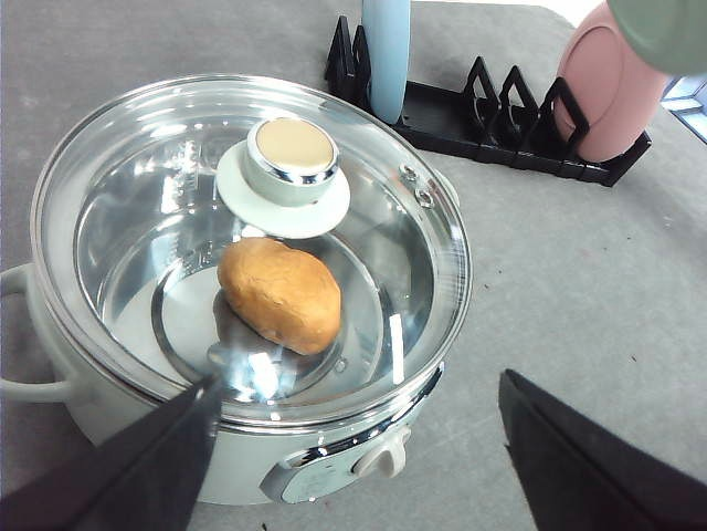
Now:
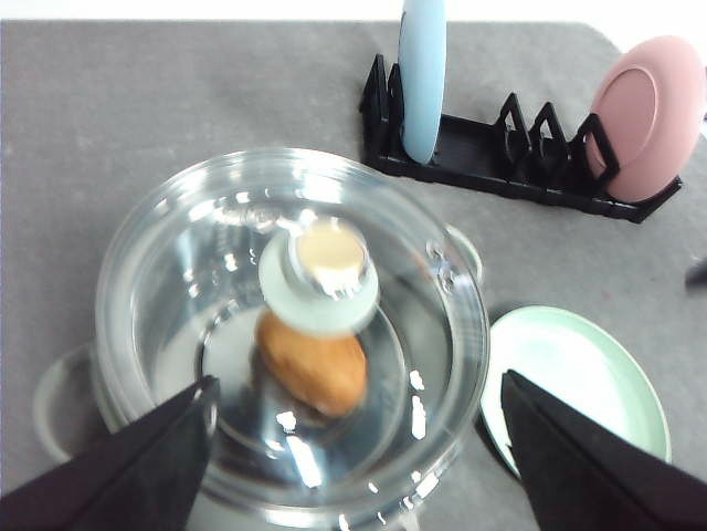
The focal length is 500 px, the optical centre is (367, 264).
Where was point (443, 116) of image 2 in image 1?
[410, 82]
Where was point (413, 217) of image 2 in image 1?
[385, 144]
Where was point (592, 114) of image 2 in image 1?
[558, 78]
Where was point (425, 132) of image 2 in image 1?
[392, 87]
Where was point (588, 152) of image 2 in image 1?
[556, 117]
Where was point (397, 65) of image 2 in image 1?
[361, 27]
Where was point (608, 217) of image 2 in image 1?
[580, 181]
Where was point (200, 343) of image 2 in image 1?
[158, 289]
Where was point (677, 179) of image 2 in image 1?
[645, 136]
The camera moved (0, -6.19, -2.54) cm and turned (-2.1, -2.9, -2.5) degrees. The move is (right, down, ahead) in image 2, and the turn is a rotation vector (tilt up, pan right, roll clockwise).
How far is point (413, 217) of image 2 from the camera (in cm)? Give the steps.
In image 1: (385, 144)
Lens distortion: small
Corrected for the turn = (385, 144) rotated by (2.1, 2.9, 2.5) degrees = (416, 125)
Shift in y = 125 - 217 = -92 px
Pixels from centre = 125 - 264 = -139 px
Depth = (focal length * move down - pixels from centre * move ahead) / shift = (500 * (-6.19) - (-139) * (-2.54)) / (-92) = (-3095 - 353.06) / (-92) = -3448.06 / (-92) = 37.5 cm
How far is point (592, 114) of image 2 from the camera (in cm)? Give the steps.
In image 1: (558, 78)
Lens distortion: small
Corrected for the turn = (558, 78) rotated by (2.1, 2.9, 2.5) degrees = (599, 62)
Shift in y = 62 - 114 = -52 px
Pixels from centre = 62 - 264 = -202 px
Depth = (focal length * move down - pixels from centre * move ahead) / shift = (500 * (-6.19) - (-202) * (-2.54)) / (-52) = (-3095 - 513.08) / (-52) = -3608.08 / (-52) = 69.4 cm
